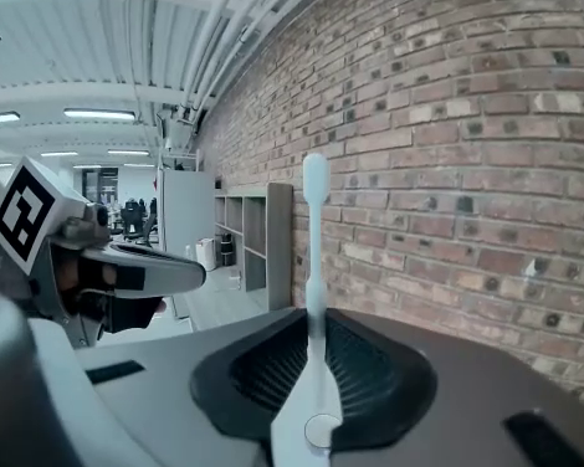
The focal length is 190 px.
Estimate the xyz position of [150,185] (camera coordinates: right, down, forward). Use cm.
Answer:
(-442.3, -140.8, 516.1)

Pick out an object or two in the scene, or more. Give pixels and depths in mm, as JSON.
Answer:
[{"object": "toothbrush", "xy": [314, 240], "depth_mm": 113}]

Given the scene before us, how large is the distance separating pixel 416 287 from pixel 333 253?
311 millimetres

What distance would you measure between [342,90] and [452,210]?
0.552 metres

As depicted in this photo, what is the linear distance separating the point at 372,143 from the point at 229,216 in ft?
3.229

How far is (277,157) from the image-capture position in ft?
3.063

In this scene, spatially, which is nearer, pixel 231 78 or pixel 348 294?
pixel 348 294

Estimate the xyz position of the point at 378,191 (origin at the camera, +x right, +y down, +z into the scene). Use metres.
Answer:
(0.250, -0.120, 0.503)

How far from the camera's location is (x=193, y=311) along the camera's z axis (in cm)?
83.2

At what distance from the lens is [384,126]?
17.88 inches

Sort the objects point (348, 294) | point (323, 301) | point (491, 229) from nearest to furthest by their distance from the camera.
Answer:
1. point (323, 301)
2. point (491, 229)
3. point (348, 294)

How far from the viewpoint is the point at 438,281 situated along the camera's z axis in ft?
1.262

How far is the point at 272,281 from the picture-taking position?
851 millimetres

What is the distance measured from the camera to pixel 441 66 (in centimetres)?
28.4

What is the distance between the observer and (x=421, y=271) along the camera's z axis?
41.9cm

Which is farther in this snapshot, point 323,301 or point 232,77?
point 232,77

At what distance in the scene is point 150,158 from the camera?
175.61 inches

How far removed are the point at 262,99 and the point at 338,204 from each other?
3.014ft
